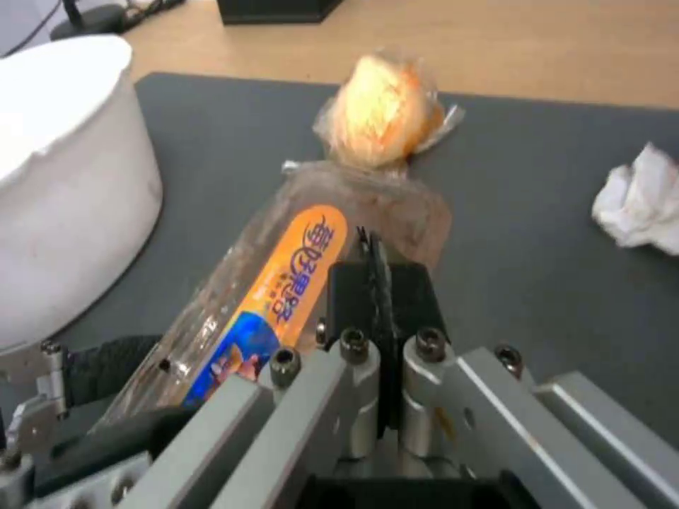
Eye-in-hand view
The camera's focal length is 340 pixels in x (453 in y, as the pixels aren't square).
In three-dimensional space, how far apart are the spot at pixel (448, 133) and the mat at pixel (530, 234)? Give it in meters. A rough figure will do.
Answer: 0.11
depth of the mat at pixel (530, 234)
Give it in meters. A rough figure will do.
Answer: 0.21
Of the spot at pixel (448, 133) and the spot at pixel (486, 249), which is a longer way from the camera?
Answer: spot at pixel (448, 133)
